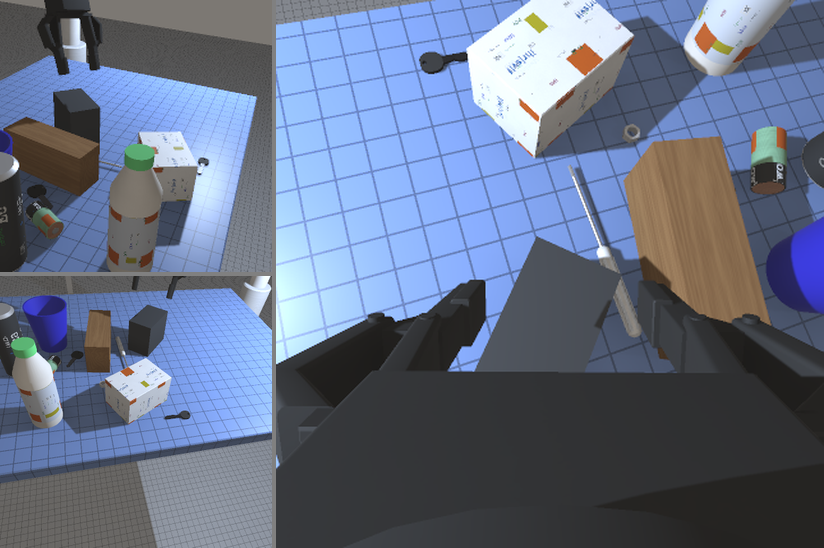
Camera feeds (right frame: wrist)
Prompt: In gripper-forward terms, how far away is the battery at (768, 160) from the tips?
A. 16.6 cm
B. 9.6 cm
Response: A

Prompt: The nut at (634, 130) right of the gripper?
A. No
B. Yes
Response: B

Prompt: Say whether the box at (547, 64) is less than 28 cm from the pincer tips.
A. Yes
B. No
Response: A

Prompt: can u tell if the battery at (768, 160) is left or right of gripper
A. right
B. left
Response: A

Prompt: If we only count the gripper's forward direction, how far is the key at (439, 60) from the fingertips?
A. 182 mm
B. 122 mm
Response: A

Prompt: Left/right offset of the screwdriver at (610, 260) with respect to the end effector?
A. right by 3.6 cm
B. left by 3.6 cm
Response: A

